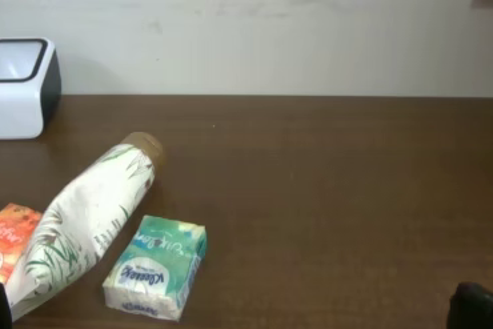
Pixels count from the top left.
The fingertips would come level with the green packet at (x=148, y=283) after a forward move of 14.9 cm.
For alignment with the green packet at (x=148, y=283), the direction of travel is left.
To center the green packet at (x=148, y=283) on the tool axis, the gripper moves 5.0 cm left and 12.8 cm down.
